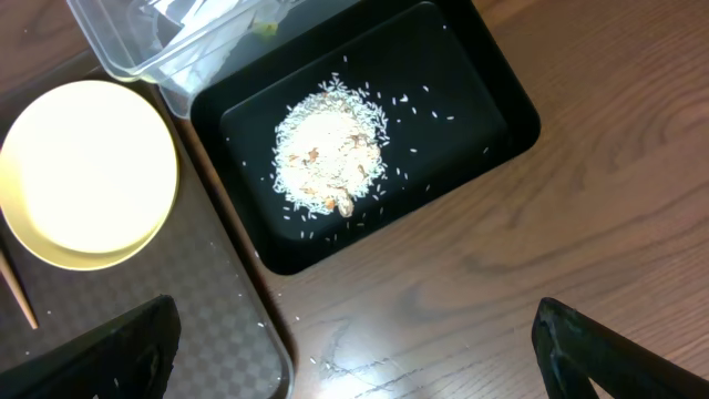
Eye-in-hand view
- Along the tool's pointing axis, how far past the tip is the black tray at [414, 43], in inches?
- Roughly 12.2 in
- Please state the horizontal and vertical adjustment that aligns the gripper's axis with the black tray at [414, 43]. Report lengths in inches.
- Right 2.4 in / up 2.5 in
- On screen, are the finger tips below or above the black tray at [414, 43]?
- Below
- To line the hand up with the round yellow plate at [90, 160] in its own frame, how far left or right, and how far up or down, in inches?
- Left 10.7 in / down 1.8 in
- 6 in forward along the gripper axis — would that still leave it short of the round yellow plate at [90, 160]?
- Yep
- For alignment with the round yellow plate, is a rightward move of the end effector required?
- Nope
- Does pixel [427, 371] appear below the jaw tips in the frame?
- Yep
